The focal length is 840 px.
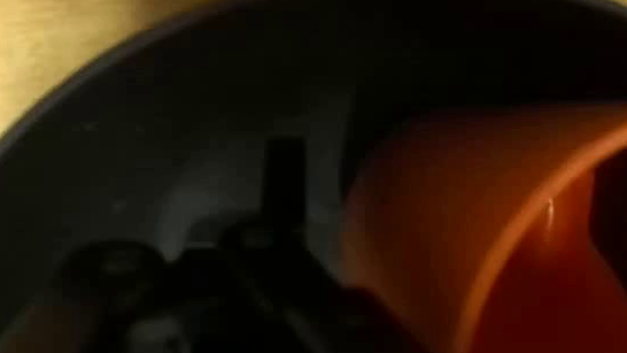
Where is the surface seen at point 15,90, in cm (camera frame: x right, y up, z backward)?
(-6.9, 2.0, -19.2)

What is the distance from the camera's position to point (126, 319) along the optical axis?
10.7 cm

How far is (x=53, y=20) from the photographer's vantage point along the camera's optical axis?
18.5 centimetres

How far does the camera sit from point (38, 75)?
0.191 meters

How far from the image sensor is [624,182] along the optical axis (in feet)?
0.512

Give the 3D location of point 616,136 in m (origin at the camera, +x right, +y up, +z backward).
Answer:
(0.043, 0.006, -0.121)

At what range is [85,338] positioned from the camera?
10.1 centimetres

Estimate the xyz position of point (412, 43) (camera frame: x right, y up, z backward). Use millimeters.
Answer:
(19, 26, -161)

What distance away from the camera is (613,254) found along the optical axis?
0.531 feet

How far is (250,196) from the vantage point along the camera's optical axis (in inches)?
7.16

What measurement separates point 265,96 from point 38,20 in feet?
0.191

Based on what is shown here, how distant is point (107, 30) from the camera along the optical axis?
0.187 m

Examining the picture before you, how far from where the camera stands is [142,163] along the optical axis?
0.549 ft
